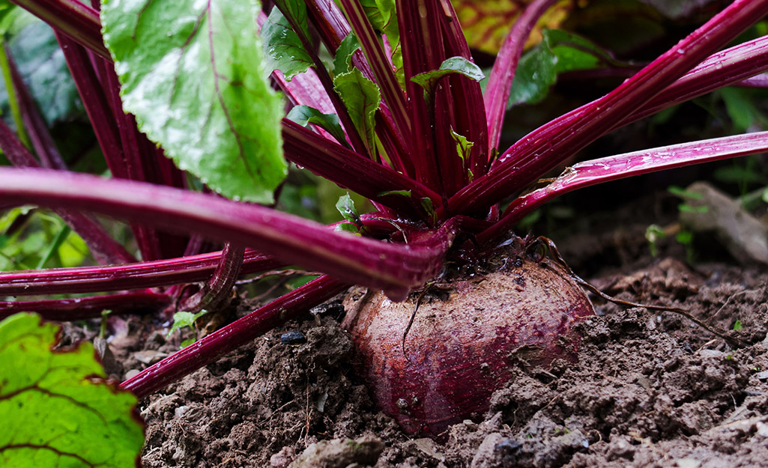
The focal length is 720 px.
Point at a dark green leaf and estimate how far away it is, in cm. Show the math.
Pixel: (554, 63)
Opposite edges: (512, 89), (594, 44)
Size in pixels = sqrt((594 - 512)**2 + (89 - 44)**2) = 94 px
Physical size ~ 4.9 cm
Depth = focal length * physical size / size in pixels = 720 * 4.9 / 94 = 37.5 cm
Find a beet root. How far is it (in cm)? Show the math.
Pixel: (464, 340)
Opposite edges: (363, 377), (586, 296)
Size in pixels = sqrt((586 - 363)**2 + (377 - 296)**2) = 237 px
Physical size ~ 7.9 cm
Depth = focal length * physical size / size in pixels = 720 * 7.9 / 237 = 24.0 cm
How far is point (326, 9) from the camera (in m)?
0.246
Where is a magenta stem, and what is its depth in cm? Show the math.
Pixel: (233, 336)
Opposite edges: (128, 390), (339, 281)
Size in pixels = sqrt((339 - 128)**2 + (390 - 281)**2) = 237 px
Physical size ~ 8.1 cm
Depth = focal length * physical size / size in pixels = 720 * 8.1 / 237 = 24.6 cm
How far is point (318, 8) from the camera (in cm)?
24.3
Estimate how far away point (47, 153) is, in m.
0.389
